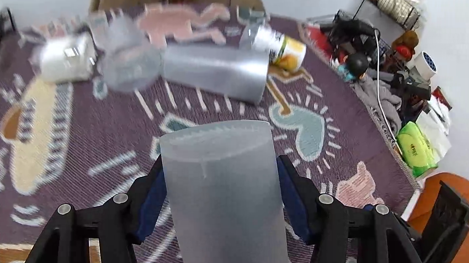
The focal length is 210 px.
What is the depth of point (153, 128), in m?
0.259
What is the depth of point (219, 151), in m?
0.104
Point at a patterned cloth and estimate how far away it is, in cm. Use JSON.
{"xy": [50, 146], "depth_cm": 19.8}
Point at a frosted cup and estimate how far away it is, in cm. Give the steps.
Location: (234, 72)
Edges: (163, 62), (266, 79)
Apparent span = √((266 - 163)² + (79 - 62)²) = 104 px
Actual span ≈ 14.8 cm
Distance = focal length · actual span / apparent span = 210 · 14.8 / 104 = 29.9 cm
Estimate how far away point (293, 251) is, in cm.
19.2
